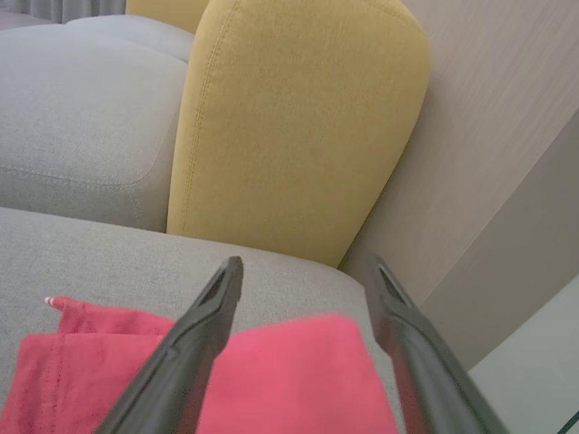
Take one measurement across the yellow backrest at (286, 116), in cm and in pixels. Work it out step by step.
Actual span ~ 29.7 cm
Edge pixels: (183, 96), (406, 141)
Apparent span = sqrt((406 - 183)**2 + (141 - 96)**2) = 227 px
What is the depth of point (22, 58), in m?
0.611
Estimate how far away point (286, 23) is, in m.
0.305
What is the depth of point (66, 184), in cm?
40.5
